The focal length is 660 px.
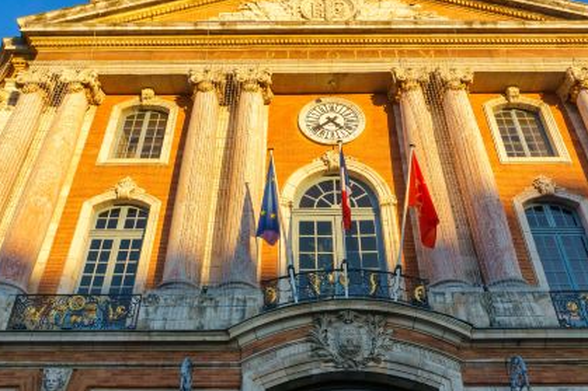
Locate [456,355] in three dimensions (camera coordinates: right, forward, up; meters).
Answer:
(3.02, 12.20, -2.97)

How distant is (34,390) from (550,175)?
1254 centimetres

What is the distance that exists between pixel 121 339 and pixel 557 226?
33.7ft

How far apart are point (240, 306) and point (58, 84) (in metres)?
9.02

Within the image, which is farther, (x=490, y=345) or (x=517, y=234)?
(x=517, y=234)

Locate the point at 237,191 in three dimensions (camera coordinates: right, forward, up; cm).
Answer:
(-129, 1541, 10)

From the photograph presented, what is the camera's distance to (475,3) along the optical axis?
1962 cm

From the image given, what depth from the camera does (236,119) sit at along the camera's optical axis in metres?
17.3

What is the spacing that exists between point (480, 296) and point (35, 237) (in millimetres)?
9539

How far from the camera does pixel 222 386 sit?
12.1 meters

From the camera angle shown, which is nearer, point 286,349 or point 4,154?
point 286,349

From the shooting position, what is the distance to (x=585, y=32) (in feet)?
60.5

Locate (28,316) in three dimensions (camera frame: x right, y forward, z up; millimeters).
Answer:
(-5199, 13455, -2359)

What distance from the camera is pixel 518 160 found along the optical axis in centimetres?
1674

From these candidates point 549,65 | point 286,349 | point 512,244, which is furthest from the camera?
point 549,65

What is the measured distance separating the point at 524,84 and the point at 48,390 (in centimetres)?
1426

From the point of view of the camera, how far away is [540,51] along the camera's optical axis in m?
18.5

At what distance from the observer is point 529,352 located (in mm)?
12229

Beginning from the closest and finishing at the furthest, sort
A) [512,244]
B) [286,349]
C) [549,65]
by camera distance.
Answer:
[286,349] < [512,244] < [549,65]

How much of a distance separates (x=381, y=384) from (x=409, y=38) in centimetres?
1038

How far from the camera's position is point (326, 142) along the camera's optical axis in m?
17.5

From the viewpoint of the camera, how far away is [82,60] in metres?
18.9
